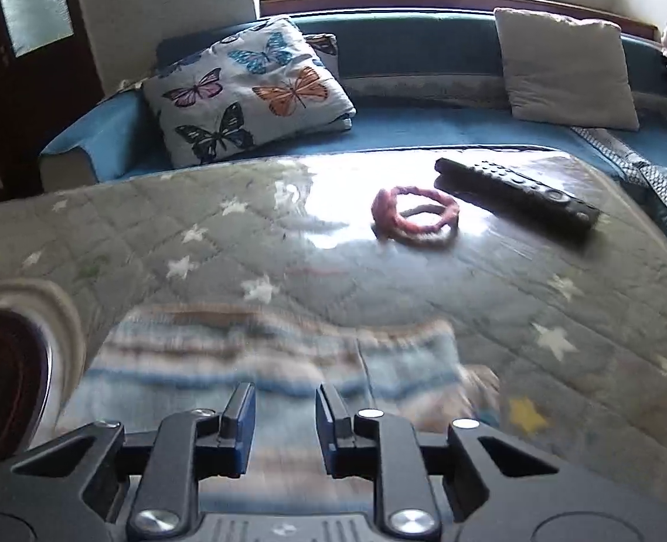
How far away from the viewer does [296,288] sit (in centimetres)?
29.8

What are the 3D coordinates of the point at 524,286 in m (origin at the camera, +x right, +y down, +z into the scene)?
(0.134, 0.010, 0.284)

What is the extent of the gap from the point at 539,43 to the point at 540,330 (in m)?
1.653

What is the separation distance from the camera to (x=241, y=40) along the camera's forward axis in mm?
1399

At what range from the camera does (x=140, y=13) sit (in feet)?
5.034

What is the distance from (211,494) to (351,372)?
8.5 centimetres

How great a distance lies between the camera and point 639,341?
0.234 m

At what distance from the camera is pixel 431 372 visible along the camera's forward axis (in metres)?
0.192

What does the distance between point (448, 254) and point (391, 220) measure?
0.054 m

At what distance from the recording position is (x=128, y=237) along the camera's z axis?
37.2cm

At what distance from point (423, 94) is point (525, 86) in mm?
423

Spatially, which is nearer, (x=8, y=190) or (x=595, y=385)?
(x=595, y=385)

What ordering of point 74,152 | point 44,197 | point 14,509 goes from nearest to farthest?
point 14,509 < point 44,197 < point 74,152

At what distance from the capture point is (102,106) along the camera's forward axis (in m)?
1.346

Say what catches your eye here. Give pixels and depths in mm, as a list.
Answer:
- towel (272, 351): 212 mm
- plain grey cushion (567, 67): 1422 mm
- butterfly cushion (248, 88): 1328 mm

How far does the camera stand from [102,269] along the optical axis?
0.334 meters

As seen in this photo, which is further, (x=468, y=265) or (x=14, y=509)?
(x=468, y=265)

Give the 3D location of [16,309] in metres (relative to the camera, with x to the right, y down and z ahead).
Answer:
(-0.271, 0.031, 0.303)
